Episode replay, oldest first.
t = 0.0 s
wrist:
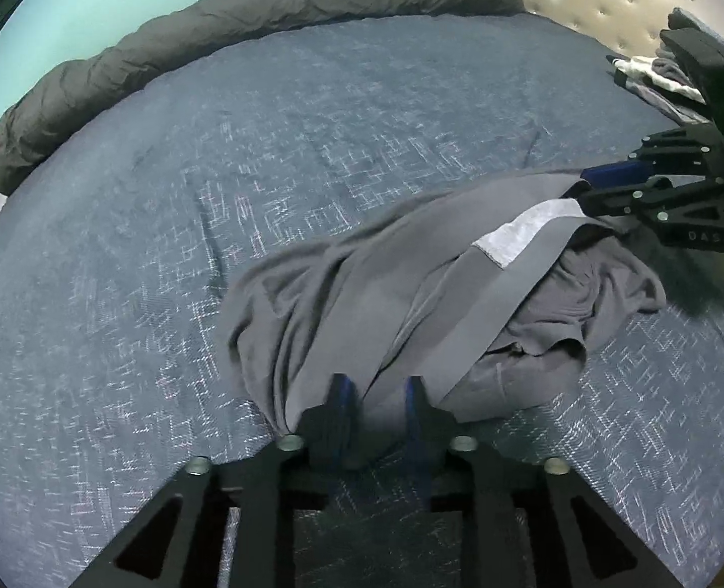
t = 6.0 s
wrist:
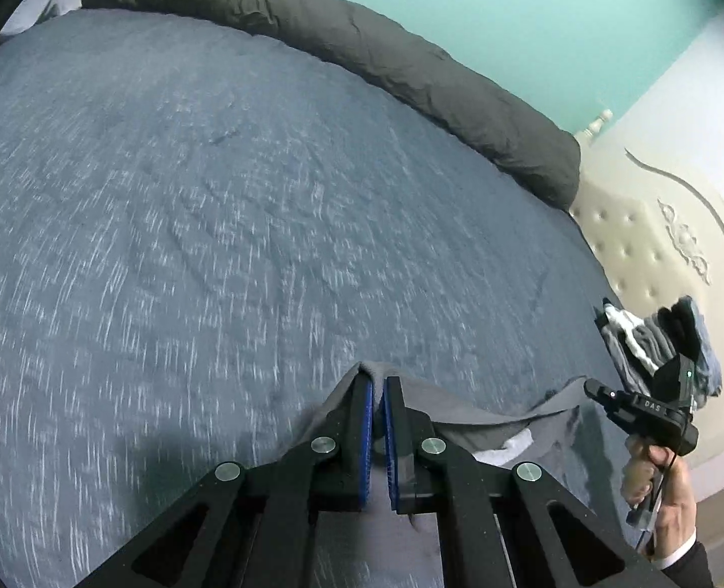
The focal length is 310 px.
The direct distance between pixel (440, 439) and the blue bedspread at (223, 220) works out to 19.9 centimetres.
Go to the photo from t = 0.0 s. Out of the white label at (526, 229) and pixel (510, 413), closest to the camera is pixel (510, 413).
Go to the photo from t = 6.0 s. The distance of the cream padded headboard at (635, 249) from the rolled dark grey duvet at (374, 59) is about 110.0 centimetres.
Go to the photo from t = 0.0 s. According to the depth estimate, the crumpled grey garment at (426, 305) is 13.4 centimetres from the camera.
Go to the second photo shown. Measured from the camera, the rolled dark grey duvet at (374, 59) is 61.5 centimetres away.
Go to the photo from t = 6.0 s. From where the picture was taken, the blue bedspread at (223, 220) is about 20.5 centimetres away.
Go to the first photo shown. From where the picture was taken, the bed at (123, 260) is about 17.6 centimetres away.
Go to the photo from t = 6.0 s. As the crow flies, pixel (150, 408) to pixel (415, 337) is 19.9 centimetres.
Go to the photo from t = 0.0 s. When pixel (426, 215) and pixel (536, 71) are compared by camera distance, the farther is pixel (536, 71).
